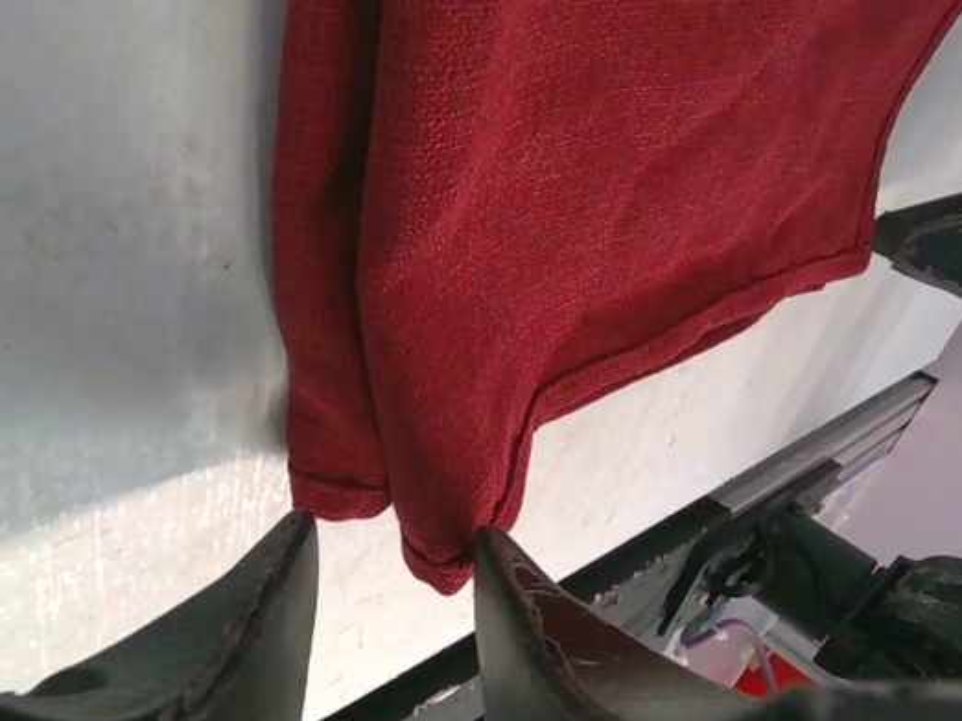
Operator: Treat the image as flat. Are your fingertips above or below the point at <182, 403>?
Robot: below
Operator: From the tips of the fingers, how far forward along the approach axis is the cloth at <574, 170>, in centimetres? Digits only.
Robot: 7.2
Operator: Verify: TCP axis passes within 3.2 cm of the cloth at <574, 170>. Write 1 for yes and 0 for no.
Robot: 0
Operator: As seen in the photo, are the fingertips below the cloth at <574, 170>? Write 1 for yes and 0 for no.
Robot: 1
